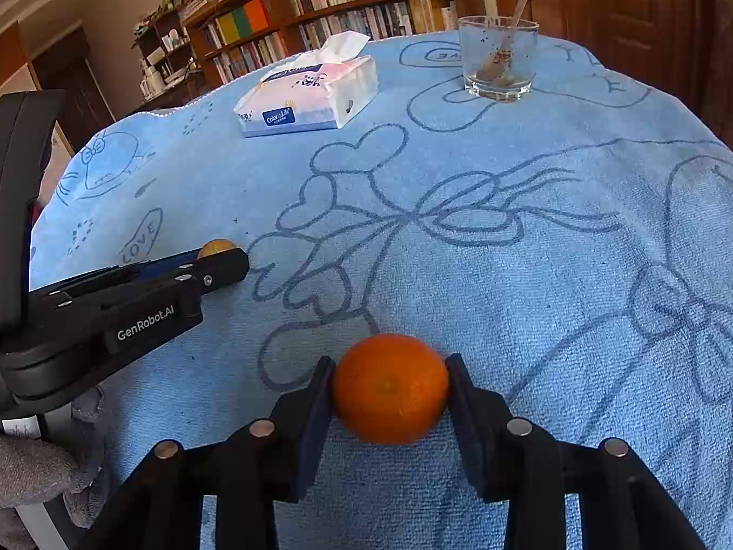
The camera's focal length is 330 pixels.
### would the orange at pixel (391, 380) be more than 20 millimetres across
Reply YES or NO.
YES

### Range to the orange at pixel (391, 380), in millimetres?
96

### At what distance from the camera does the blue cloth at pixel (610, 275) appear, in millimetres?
132

